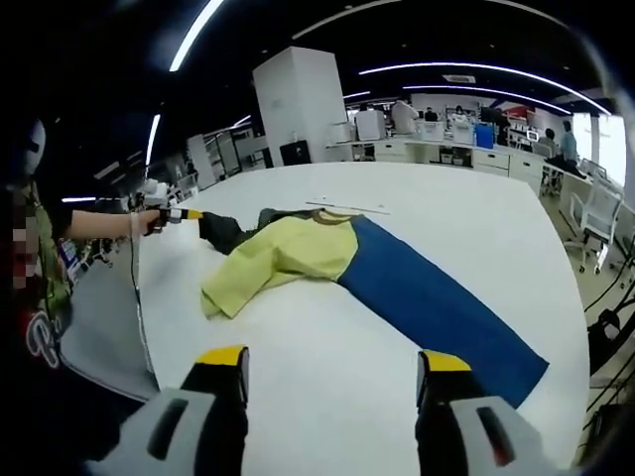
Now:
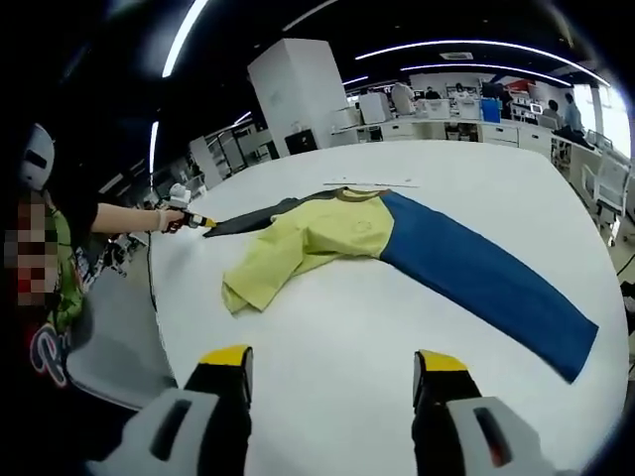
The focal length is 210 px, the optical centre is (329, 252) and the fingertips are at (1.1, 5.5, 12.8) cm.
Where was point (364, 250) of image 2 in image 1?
[324, 273]
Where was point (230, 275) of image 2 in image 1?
[207, 281]
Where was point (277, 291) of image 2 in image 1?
[246, 302]
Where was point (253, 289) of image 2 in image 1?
[226, 297]
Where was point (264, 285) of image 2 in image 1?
[236, 294]
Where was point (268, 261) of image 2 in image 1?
[241, 273]
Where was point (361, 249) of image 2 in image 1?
[321, 272]
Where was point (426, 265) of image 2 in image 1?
[379, 293]
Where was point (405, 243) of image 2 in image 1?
[363, 270]
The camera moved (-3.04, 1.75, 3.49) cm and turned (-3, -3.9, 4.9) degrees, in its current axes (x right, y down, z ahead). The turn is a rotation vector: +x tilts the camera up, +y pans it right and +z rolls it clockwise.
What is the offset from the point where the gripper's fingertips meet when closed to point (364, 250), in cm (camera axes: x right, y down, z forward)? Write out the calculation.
Same point in image 1: (324, 273)
Lens distortion: small
With the camera's turn undone = (324, 273) rotated by (3, 3.9, -4.9) degrees = (340, 262)
Shift in x = 340 - 364 = -24 px
Pixels from centre = 340 - 329 = 11 px
Depth = (focal length * move right - pixels from centre * move ahead) / shift = (210 * (-3.04) - 11 * 3.49) / (-24) = (-638.4 - 38.39) / (-24) = -676.79 / (-24) = 28.2 cm
Right of the camera = (x - centre x) * depth / focal length = (364 - 329) * 28.2 / 210 = 4.7 cm
Down from the camera = (y - centre y) * depth / focal length = (250 - 252) * 28.2 / 210 = -0.3 cm
Offset = (right, down, depth) - fingertips = (4.7, -0.3, 28.2) - (1.1, 5.5, 12.8) = (3.6, -5.8, 15.4) cm
If I closed now, would that point be between the fingertips? no
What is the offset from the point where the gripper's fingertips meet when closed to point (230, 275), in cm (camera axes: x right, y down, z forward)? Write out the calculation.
Same point in image 1: (207, 281)
Lens distortion: too large to triangulate
Depth ≈ 27.9 cm
Right of the camera ≈ -14.3 cm
Down from the camera ≈ 3.3 cm
Offset = (right, down, depth) - fingertips = (-14.3, 3.3, 27.9) - (1.1, 5.5, 12.8) = (-15.4, -2.2, 15.1) cm
If I closed now, would that point be between the fingertips? no
